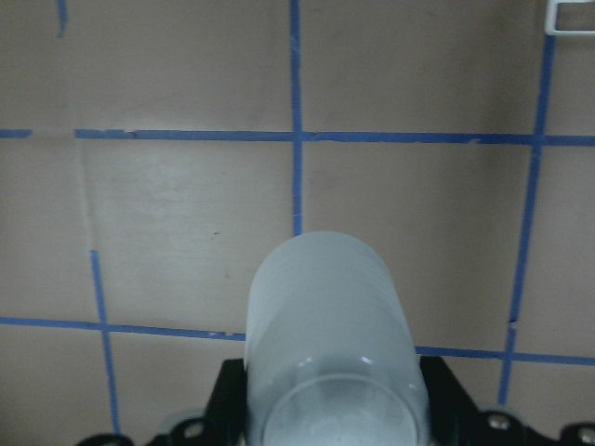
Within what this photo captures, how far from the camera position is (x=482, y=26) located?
0.403 m

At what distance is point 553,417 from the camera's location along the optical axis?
0.498 metres

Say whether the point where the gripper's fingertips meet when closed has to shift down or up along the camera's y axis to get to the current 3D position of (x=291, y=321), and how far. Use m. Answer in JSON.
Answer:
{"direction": "up", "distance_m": 0.026}

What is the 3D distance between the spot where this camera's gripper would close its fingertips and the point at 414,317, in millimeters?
352

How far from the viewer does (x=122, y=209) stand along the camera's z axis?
49.8cm

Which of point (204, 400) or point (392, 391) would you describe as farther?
point (204, 400)

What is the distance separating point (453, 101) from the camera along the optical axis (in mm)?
423

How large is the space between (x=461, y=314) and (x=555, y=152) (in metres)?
0.194

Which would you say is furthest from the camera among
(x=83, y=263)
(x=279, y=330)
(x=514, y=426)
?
(x=83, y=263)

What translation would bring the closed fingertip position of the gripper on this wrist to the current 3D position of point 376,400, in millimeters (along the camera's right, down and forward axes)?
(10, -8, -40)

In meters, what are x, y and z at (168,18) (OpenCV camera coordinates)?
(-0.132, -0.207, 0.436)

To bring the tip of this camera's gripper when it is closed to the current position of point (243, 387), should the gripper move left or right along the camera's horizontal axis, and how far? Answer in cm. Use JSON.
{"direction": "left", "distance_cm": 3.0}

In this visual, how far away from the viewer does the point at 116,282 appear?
525mm

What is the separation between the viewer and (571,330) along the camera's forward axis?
1.538 ft

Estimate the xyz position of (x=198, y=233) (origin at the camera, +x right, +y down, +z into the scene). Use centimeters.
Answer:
(-11.5, 1.2, 49.4)

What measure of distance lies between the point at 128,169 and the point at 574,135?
463mm

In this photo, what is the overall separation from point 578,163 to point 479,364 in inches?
9.52

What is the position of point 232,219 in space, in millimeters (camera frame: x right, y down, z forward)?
(-75, -4, 485)

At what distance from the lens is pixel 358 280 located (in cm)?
15.6

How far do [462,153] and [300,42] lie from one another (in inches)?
7.71

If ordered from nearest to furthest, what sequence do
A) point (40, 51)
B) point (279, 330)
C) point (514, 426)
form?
point (514, 426) → point (279, 330) → point (40, 51)

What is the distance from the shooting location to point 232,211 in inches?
18.99

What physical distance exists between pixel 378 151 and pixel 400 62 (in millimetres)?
88

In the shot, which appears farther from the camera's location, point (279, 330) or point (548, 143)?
point (548, 143)

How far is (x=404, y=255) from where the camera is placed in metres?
0.471

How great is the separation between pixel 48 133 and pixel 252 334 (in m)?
0.447

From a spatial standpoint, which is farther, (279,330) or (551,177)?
(551,177)
